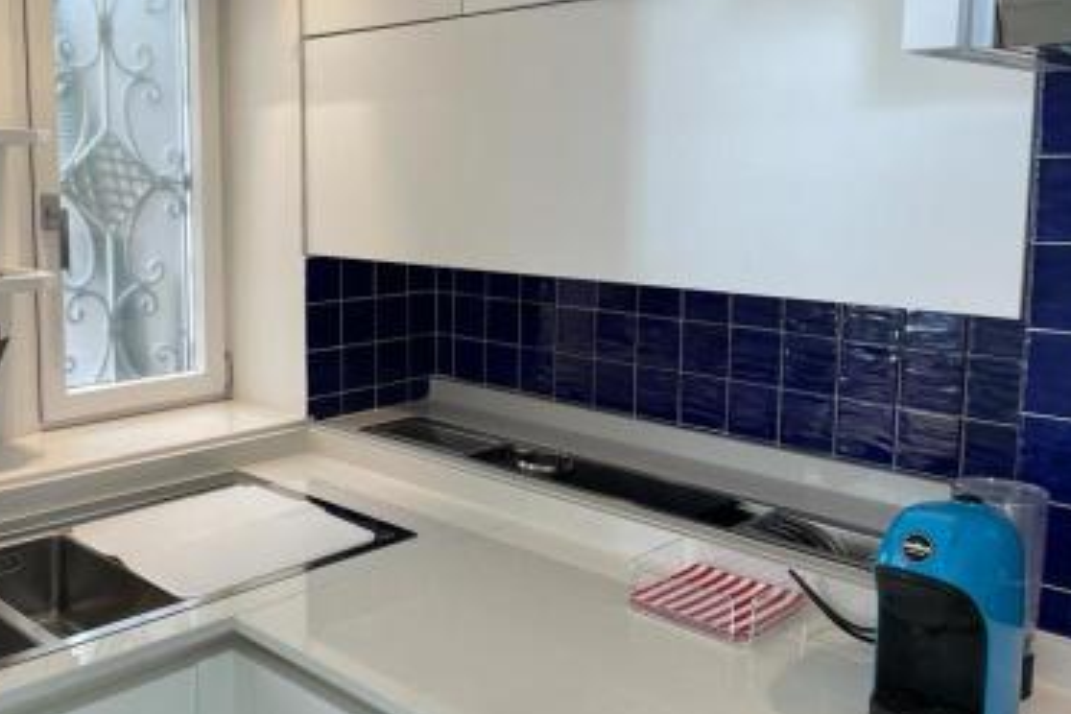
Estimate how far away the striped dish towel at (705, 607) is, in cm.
148.9
